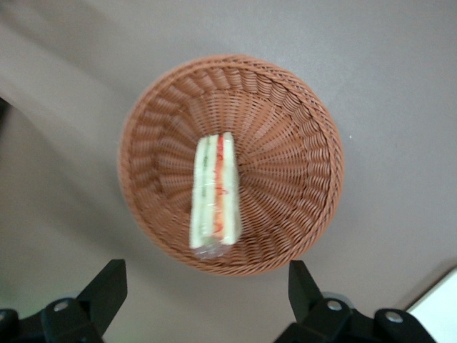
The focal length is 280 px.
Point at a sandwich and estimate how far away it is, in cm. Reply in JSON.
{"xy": [214, 194], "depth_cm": 32.7}
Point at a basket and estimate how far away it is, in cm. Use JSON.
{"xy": [315, 115], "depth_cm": 32.3}
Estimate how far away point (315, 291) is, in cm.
11.5
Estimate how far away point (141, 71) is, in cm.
39.2
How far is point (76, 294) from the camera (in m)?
0.510
